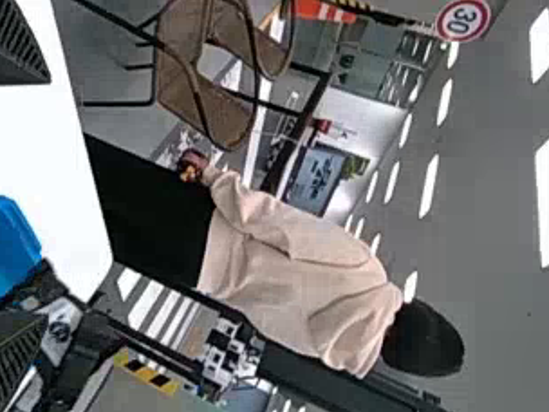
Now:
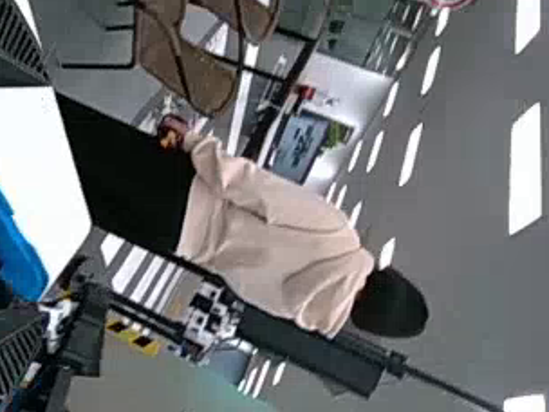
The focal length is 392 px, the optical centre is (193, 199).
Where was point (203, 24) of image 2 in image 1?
[218, 62]
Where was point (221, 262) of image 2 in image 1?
[242, 299]
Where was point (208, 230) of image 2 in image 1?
[229, 265]
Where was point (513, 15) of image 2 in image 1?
[527, 46]
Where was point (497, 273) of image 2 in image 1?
[531, 309]
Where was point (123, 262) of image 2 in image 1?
[140, 298]
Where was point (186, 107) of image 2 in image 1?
[204, 142]
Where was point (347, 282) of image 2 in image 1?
[376, 319]
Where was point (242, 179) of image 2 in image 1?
[263, 213]
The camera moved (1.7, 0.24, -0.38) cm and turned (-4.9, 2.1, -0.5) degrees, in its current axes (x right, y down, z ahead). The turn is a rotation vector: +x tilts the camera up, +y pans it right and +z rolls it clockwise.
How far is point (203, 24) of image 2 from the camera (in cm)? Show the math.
In image 1: (218, 62)
Lens distortion: small
Corrected for the turn = (218, 62) rotated by (4.9, -2.1, 0.5) degrees = (206, 24)
Disparity in x = 206 − 203 = 3 px, too small to triangulate
Estimated depth ≈ 311.8 cm
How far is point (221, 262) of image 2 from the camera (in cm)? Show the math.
In image 1: (242, 299)
Lens distortion: small
Corrected for the turn = (242, 299) rotated by (4.9, -2.1, 0.5) degrees = (226, 264)
Disparity in x = 226 − 221 = 5 px, too small to triangulate
Estimated depth ≈ 123.0 cm
